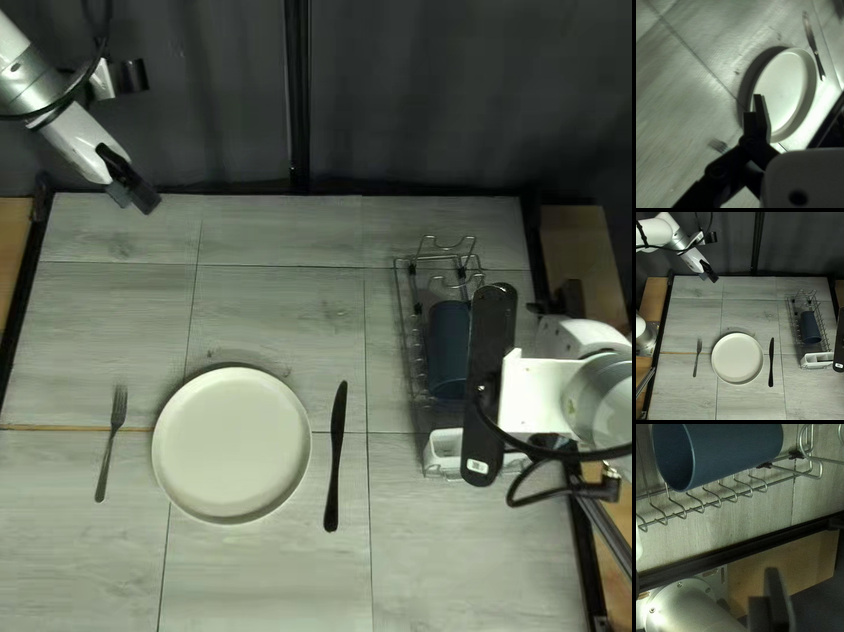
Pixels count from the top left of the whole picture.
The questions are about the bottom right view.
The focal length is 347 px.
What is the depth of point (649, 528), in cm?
47.3
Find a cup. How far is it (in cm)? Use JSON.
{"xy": [718, 441], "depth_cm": 37.5}
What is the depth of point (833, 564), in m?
0.757
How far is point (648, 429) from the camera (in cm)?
41.6
